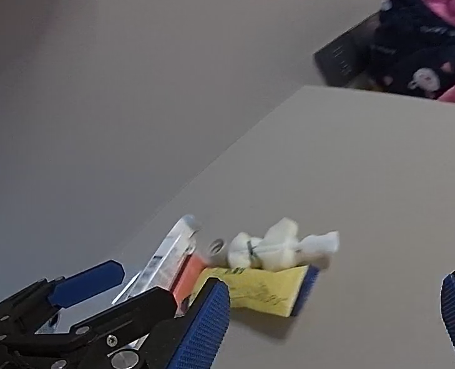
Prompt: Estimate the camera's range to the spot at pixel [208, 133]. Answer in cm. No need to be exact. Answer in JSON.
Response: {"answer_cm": 61}

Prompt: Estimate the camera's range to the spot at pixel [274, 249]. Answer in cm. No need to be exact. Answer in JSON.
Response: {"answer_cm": 33}

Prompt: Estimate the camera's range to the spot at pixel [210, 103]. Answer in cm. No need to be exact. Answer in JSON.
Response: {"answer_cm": 59}

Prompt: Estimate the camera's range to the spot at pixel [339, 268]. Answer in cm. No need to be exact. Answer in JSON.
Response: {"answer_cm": 30}

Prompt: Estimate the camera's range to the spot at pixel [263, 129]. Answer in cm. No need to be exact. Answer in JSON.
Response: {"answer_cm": 60}

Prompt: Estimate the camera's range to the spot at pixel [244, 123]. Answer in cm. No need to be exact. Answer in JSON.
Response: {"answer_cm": 62}

